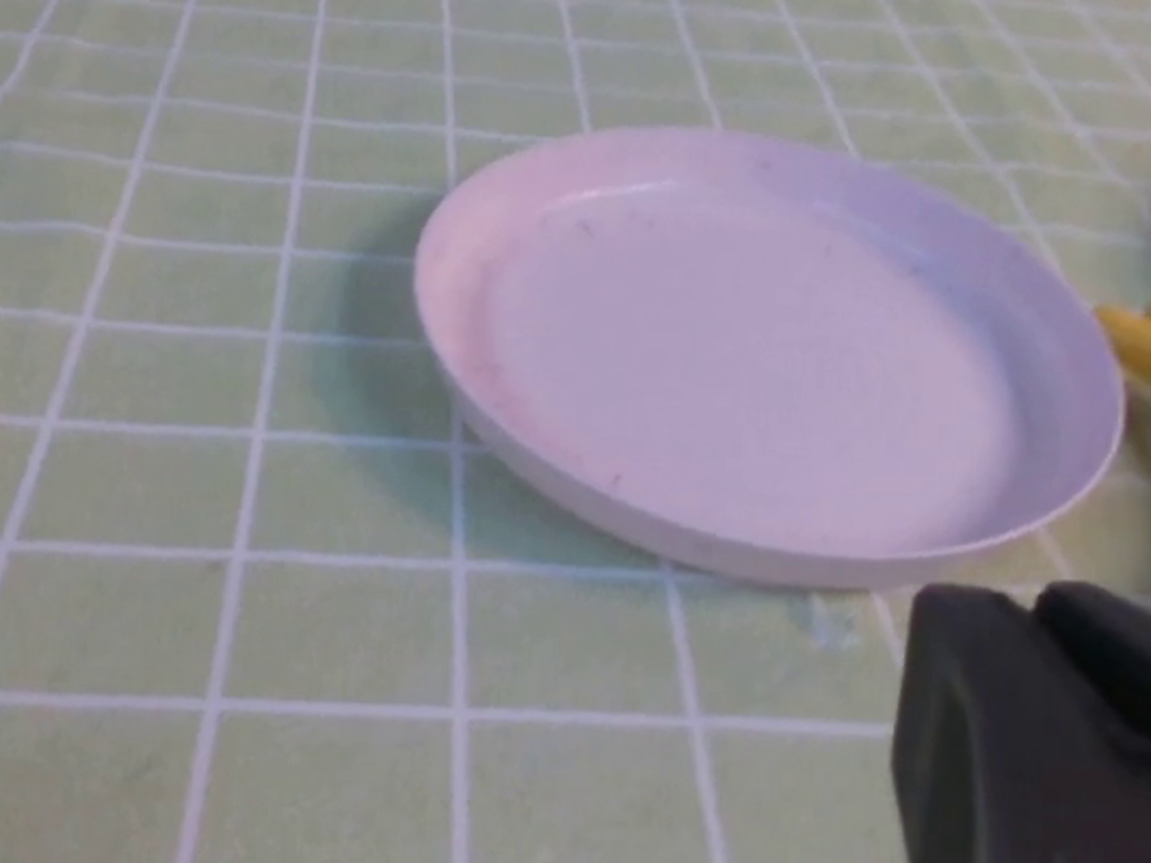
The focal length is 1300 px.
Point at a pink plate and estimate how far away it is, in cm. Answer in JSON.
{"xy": [524, 260], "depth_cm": 38.1}
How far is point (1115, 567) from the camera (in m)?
0.313
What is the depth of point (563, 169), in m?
0.397
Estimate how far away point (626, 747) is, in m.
0.257
